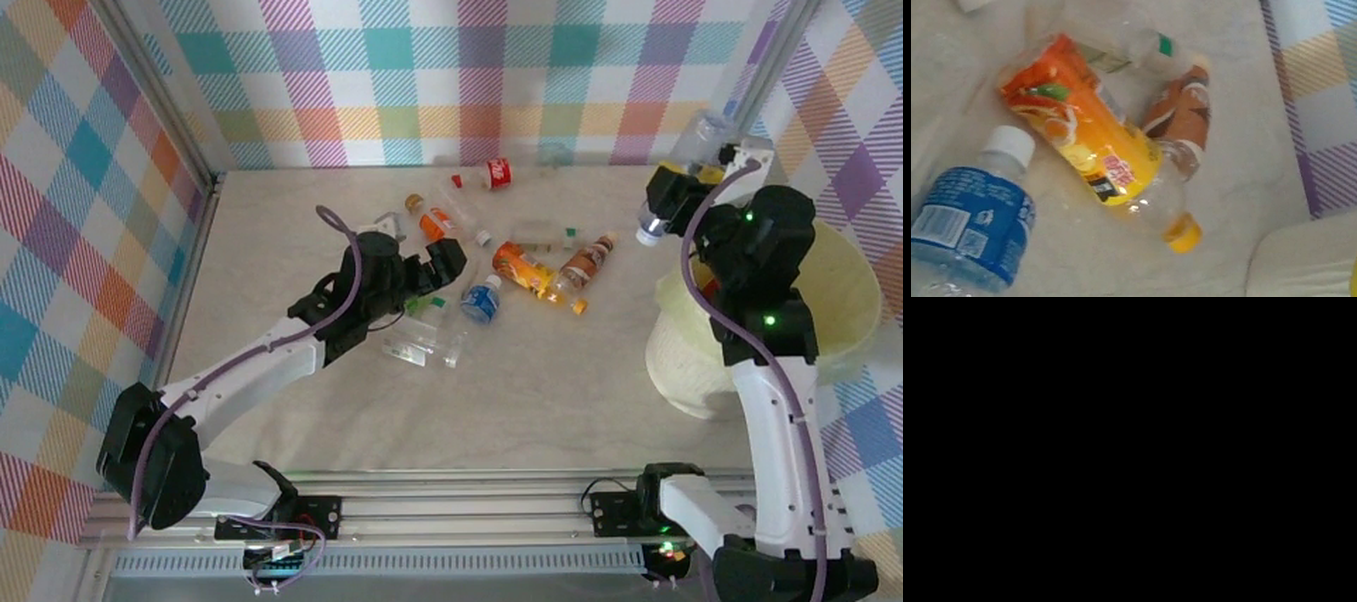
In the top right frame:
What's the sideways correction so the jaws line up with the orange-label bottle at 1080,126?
1.9 cm to the left, more or less.
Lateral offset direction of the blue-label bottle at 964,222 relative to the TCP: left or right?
Going by the photo, left.
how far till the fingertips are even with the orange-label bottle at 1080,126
21.9 cm in the pointing direction.
